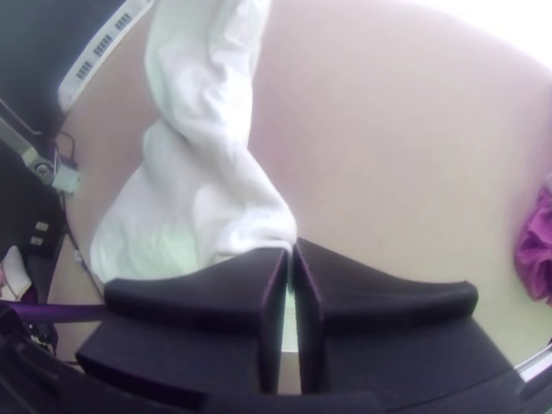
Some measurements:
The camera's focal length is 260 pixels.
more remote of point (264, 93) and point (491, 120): Point (264, 93)
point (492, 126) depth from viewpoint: 23.4 centimeters
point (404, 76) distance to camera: 28.7 centimeters
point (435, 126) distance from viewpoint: 26.3 centimeters
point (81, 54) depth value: 73.2 centimeters
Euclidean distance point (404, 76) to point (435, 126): 8.3 centimeters
